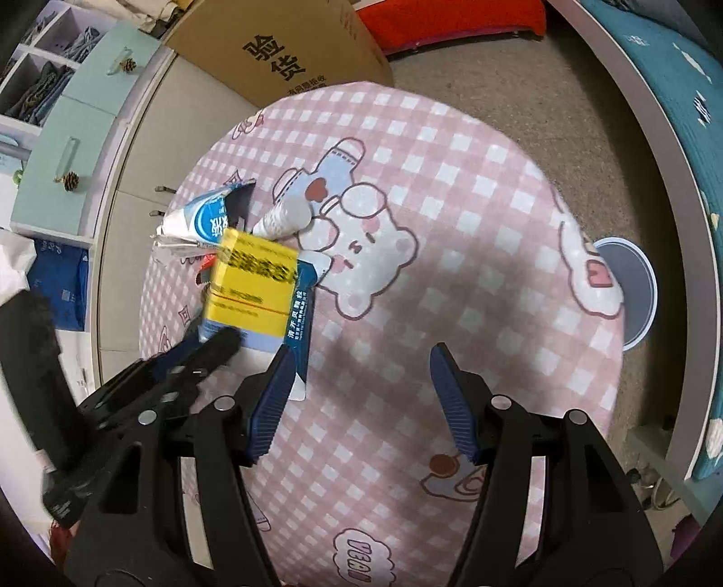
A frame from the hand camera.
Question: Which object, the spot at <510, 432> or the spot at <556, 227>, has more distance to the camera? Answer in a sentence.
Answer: The farther one is the spot at <556, 227>.

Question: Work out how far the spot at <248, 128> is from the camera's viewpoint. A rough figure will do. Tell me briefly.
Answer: Depth: 26 cm.

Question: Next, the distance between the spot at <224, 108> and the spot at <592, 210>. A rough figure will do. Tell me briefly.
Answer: Close to 127 cm.

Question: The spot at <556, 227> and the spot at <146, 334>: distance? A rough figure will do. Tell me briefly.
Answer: ~50 cm

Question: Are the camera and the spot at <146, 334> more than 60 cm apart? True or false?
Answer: False

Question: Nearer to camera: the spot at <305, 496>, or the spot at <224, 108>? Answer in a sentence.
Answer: The spot at <305, 496> sits closer.

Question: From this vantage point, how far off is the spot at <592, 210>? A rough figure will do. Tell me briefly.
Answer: Somewhere near 64 cm.

